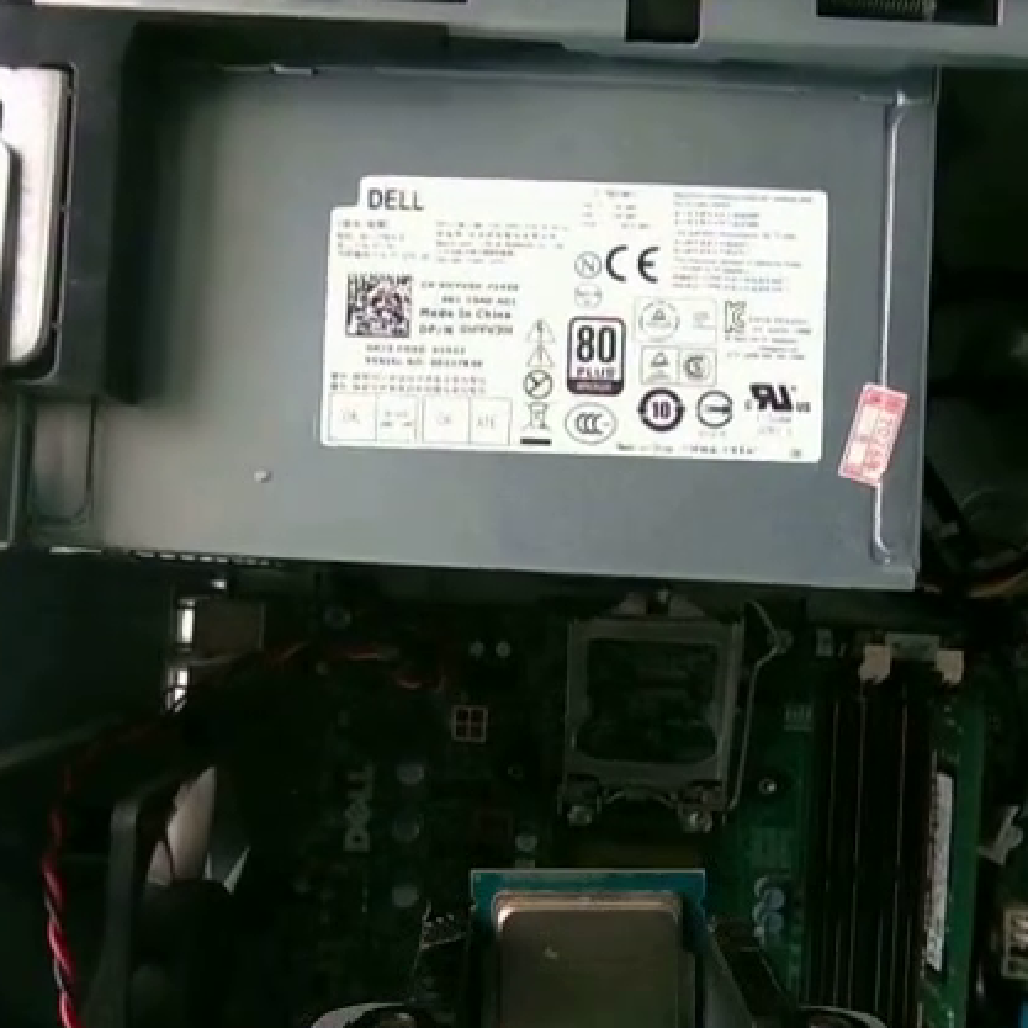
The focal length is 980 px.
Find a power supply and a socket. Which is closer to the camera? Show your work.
Power supply: pixel (514, 336), depth ≈ 15.2 cm
Socket: pixel (656, 701), depth ≈ 28.0 cm
Comparison: 15.2 < 28.0
Closer: power supply
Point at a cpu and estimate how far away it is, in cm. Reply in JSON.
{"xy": [590, 987], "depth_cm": 15.4}
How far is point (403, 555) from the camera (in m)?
0.151
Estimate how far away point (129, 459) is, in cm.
15.1
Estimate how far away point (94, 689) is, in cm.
20.4
